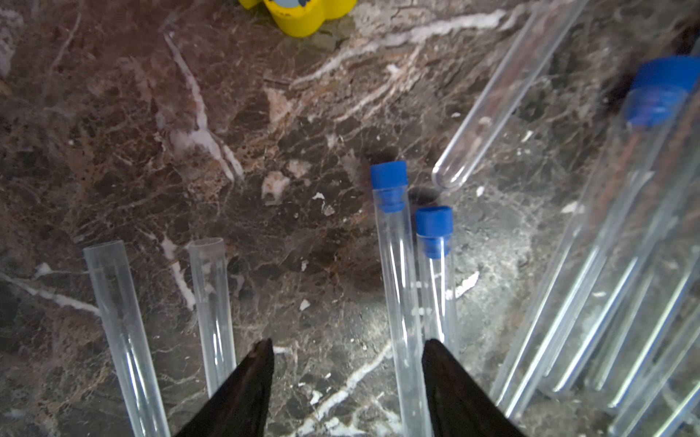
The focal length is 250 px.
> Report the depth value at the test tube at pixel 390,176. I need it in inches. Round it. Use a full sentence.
The camera is separated from the test tube at pixel 390,176 by 4 inches.
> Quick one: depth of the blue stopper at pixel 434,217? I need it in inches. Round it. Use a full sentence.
The distance between the lens and the blue stopper at pixel 434,217 is 4 inches.
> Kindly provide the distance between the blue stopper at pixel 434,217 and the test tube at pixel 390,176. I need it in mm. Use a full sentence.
The test tube at pixel 390,176 lies at a distance from the blue stopper at pixel 434,217 of about 24 millimeters.
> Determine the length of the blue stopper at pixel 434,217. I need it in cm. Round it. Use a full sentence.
Measured along its longest side, the blue stopper at pixel 434,217 is about 2 centimeters.
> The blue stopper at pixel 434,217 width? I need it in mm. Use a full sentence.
For the blue stopper at pixel 434,217, the width is 15 millimeters.
